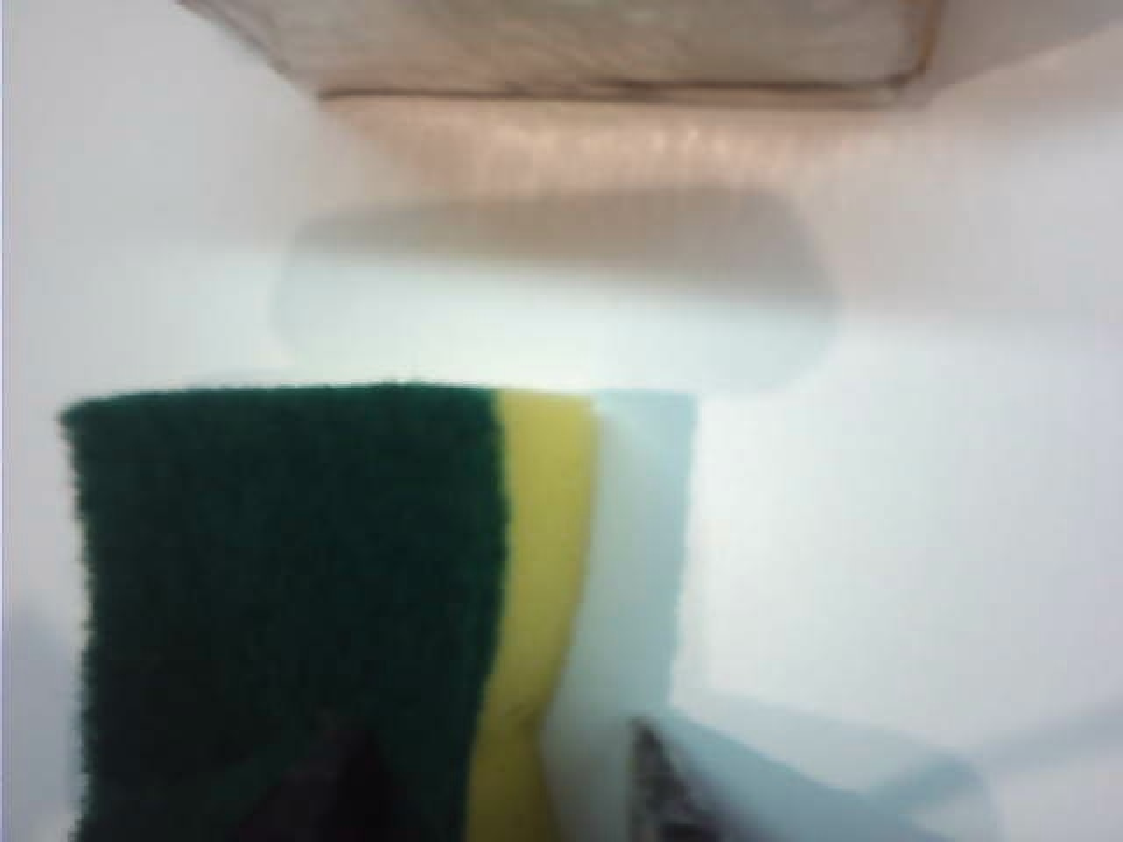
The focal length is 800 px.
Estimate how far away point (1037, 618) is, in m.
0.084
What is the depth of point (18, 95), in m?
0.185
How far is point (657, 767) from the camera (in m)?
0.088
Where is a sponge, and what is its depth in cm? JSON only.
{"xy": [300, 599], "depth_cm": 9.6}
